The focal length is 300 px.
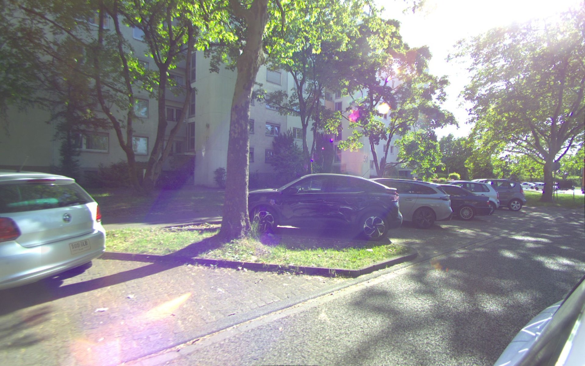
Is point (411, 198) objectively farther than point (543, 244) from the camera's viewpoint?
Yes

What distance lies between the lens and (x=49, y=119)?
1671 cm

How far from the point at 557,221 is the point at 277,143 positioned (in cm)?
2440

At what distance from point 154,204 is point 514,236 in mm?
11790

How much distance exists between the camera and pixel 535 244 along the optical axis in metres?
7.39

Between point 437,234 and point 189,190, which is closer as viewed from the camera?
point 437,234

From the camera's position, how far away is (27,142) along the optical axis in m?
18.2

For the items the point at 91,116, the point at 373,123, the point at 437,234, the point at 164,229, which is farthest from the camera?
the point at 373,123

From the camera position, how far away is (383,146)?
50.2 m

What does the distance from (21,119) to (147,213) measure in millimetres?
14996

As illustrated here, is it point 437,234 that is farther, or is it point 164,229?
point 437,234

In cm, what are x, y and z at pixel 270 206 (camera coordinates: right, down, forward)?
(-48, 65, 774)

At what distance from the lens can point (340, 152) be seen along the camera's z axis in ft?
131

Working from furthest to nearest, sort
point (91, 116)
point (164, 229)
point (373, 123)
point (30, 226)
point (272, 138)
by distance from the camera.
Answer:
point (272, 138) → point (373, 123) → point (91, 116) → point (164, 229) → point (30, 226)

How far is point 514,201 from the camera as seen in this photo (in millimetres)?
15595

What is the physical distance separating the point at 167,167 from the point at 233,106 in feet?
66.8

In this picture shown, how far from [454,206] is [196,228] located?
8053 mm

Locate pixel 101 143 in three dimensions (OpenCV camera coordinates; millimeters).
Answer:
(-13197, -2460, 21342)

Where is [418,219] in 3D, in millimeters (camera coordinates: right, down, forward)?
(3998, 1175, 9286)

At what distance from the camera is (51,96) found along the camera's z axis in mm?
18134

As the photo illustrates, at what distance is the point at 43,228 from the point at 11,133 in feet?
65.2

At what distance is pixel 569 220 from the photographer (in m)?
12.3

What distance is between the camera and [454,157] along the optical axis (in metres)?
71.9
